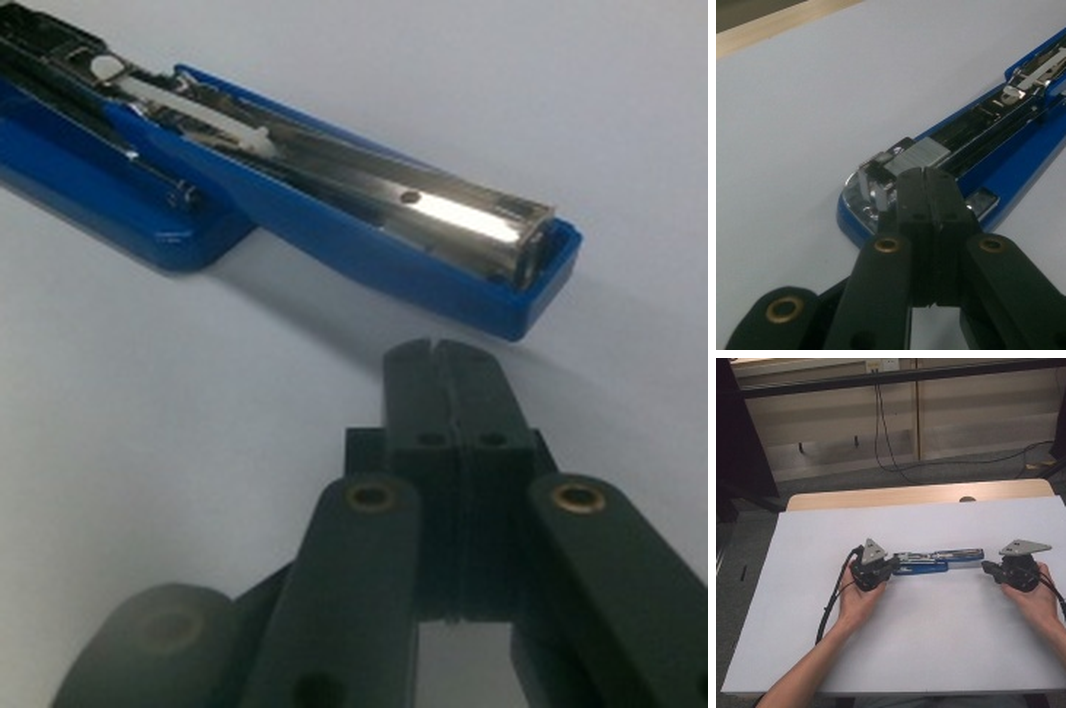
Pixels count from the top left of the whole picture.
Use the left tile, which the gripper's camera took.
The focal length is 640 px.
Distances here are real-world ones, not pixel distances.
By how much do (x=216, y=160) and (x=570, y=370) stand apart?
0.09 meters

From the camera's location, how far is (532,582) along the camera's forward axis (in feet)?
0.23

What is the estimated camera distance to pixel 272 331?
0.502ft

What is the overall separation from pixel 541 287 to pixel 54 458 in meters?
0.10

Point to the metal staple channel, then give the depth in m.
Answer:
(446, 199), 0.120 m

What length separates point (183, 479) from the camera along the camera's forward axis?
0.430 ft

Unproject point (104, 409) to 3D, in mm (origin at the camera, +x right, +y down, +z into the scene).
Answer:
(-54, 12, 142)

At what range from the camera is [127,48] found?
0.23m

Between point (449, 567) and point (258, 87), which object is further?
point (258, 87)

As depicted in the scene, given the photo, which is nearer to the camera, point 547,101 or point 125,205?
point 125,205

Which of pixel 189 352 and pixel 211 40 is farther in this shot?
pixel 211 40

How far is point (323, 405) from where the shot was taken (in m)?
0.14

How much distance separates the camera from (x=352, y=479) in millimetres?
74

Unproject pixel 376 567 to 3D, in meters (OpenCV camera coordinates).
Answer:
(0.002, 0.020, 0.059)

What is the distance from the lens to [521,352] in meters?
0.15

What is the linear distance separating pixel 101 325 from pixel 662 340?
13.3 cm

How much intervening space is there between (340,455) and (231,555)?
2.9 centimetres

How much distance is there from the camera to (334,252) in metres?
0.13
